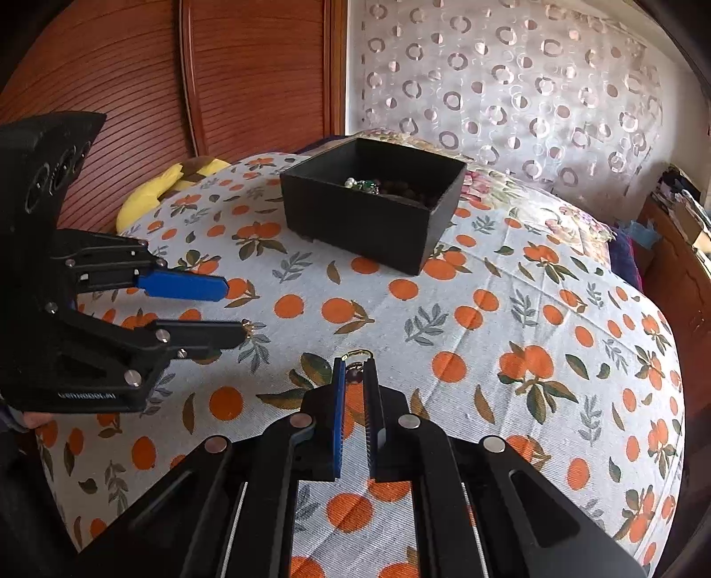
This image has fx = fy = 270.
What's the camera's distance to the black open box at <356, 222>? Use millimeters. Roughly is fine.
195 millimeters
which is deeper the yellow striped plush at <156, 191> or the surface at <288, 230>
the yellow striped plush at <156, 191>
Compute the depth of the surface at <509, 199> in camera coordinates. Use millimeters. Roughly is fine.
896 millimeters
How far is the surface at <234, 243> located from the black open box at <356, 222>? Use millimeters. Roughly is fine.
117 millimeters
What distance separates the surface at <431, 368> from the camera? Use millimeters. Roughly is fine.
152 millimeters
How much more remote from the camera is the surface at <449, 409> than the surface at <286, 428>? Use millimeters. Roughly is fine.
61 millimeters
